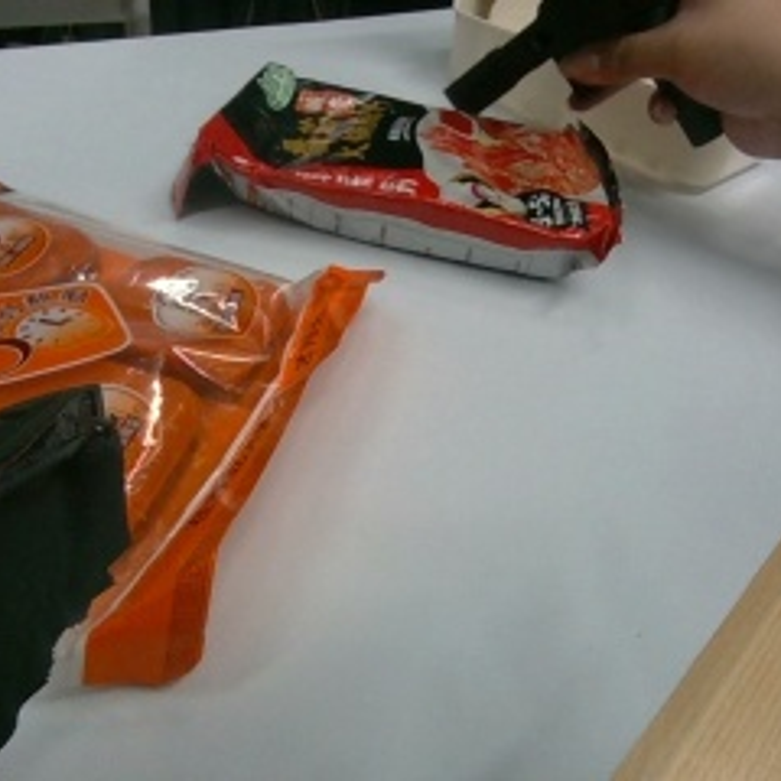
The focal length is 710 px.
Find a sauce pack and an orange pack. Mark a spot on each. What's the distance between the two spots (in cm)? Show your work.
Sauce pack: at (405, 167), depth ≈ 33.4 cm
Orange pack: at (1, 327), depth ≈ 21.2 cm
Difference across the image ≈ 15.1 cm
Depth difference = 33.4 - 21.2 = 12.2 cm
Total distance = √(difference across the image² + depth difference²) = √(15.1² + 12.2²) = 19.4 cm
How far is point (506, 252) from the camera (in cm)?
30.7
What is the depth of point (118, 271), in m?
0.244
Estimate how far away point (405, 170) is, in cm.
33.2
